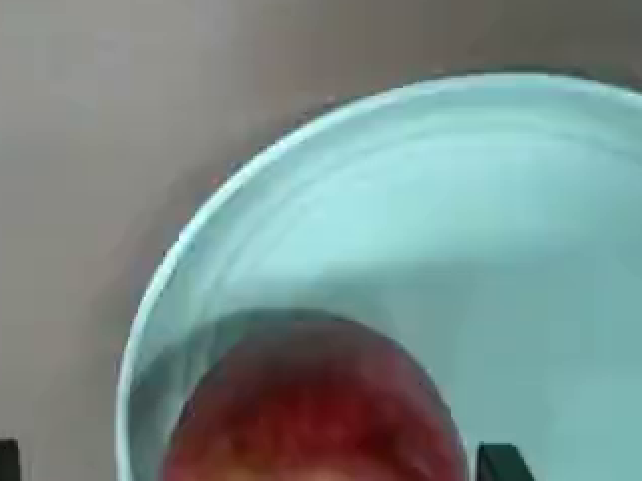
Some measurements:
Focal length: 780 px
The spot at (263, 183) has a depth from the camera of 21cm.
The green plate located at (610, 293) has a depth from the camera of 22cm.
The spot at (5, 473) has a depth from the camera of 13cm.
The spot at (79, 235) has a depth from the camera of 23cm.
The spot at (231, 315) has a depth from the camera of 23cm.
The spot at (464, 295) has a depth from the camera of 22cm.
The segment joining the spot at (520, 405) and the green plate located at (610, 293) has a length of 4cm.
